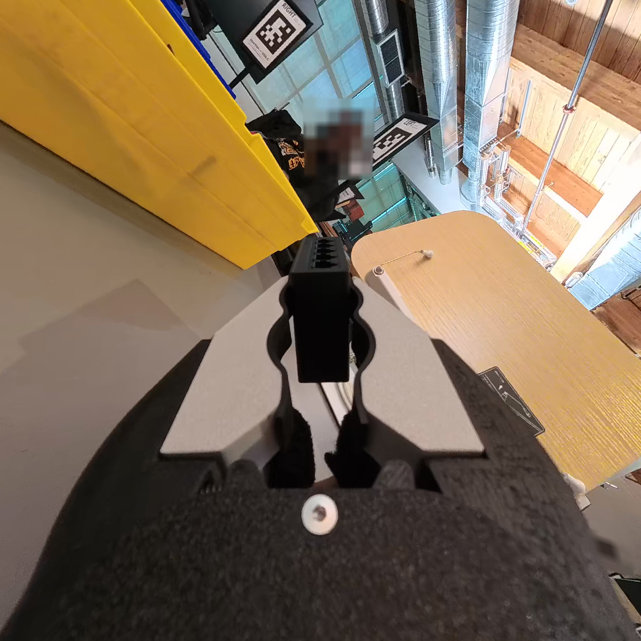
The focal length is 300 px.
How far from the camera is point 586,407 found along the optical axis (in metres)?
0.29

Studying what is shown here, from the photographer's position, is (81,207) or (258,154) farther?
(258,154)

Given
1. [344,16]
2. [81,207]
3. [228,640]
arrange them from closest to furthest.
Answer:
[228,640], [81,207], [344,16]

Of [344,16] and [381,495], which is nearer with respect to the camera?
[381,495]

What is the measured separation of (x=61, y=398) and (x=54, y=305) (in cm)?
4.6

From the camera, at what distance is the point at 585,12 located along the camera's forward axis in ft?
7.85

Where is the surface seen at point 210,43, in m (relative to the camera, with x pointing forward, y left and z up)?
(3.895, 1.495, 3.749)

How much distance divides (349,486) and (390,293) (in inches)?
7.51

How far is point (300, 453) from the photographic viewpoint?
241mm

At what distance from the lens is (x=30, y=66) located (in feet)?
0.50

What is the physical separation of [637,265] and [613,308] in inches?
90.63

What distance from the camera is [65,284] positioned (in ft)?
0.49

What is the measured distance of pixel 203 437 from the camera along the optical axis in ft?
0.22

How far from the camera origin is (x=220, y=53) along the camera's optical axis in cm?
404.7

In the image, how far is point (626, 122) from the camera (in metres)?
2.37

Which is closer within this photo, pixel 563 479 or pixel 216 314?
pixel 563 479

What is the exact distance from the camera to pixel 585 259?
3.44 meters

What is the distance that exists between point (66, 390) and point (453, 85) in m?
5.03

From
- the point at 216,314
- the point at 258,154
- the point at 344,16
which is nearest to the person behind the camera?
the point at 216,314

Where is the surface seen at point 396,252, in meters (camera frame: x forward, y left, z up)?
(0.390, -0.101, 0.091)

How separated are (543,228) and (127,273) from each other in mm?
6006

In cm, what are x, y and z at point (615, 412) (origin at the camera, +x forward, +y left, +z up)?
(29.1, -29.0, -9.0)

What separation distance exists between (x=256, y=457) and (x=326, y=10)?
6246mm
